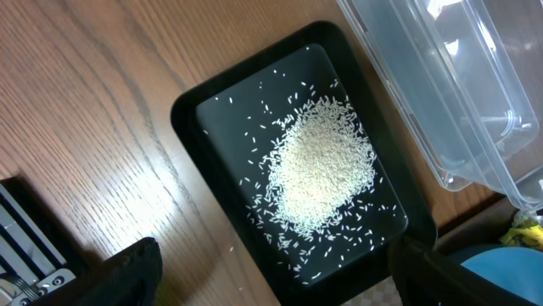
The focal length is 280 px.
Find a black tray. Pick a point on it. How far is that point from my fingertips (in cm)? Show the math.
Where the fingertips would meet: at (270, 251), depth ~ 9.5 cm
Black tray: at (311, 56), depth ~ 29.8 cm
Ahead = object depth - fingertip depth = 29.8 - 9.5 = 20.3 cm
Right of the fingertips ~ 4.2 cm
Down from the fingertips ~ -13.9 cm
Straight-line distance = sqrt(ahead**2 + right**2 + down**2) = sqrt(20.3**2 + 4.2**2 + (-13.9)**2) = 25.0 cm
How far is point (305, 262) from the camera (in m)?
0.32
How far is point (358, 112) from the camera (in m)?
0.31
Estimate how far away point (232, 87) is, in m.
0.29
